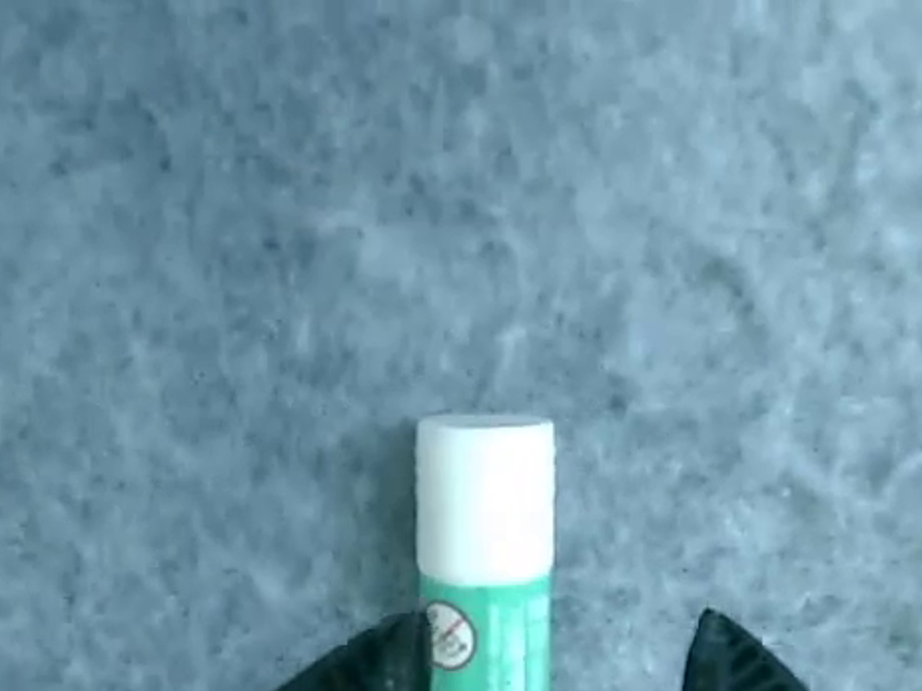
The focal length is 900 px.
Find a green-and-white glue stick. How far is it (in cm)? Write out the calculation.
Location: (485, 652)
Edges: (430, 682), (549, 682)
Size in pixels = 549 - 430 = 119 px
True size: about 1.7 cm
Depth = focal length * true size / size in pixels = 900 * 1.7 / 119 = 12.9 cm
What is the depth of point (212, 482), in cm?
13.7
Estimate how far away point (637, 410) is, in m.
0.138
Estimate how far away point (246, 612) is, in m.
0.141
